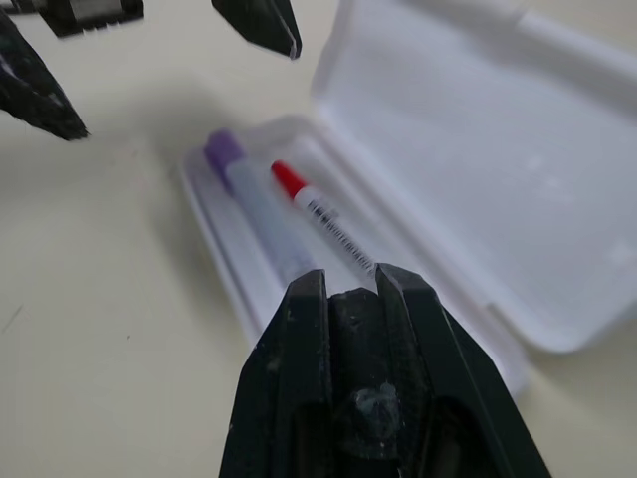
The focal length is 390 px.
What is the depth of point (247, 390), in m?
0.062
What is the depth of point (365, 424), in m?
0.062
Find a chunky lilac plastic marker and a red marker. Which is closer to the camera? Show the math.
Chunky lilac plastic marker: at (289, 256), depth ≈ 18.7 cm
Red marker: at (306, 196), depth ≈ 21.1 cm
Comparison: 18.7 < 21.1
Answer: chunky lilac plastic marker
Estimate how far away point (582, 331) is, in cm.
13.4
